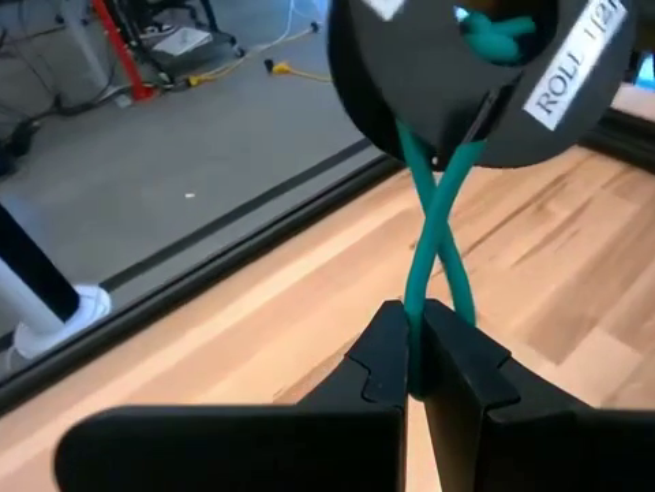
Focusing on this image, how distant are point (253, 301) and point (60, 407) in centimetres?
17.3

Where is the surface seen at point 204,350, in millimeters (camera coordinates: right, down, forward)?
(-105, 90, 389)

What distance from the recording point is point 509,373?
66 millimetres

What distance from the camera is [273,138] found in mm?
2308

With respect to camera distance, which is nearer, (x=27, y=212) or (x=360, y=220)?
(x=360, y=220)

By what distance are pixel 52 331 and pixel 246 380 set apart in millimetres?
1376

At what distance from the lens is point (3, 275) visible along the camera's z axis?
1298 mm

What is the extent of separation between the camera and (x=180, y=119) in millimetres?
2602

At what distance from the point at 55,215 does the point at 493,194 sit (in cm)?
213.3

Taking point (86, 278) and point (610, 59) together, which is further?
point (86, 278)

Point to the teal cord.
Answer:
(433, 246)

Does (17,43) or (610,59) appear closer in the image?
(610,59)

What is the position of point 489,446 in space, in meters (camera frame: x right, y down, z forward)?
(0.021, 0.026, 0.056)

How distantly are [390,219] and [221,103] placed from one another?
2456 mm

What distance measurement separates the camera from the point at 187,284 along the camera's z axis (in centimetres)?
42.8

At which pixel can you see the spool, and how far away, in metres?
(470, 75), 0.100 metres

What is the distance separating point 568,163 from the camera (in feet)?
1.621

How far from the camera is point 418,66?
0.098 meters

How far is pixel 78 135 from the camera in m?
2.628
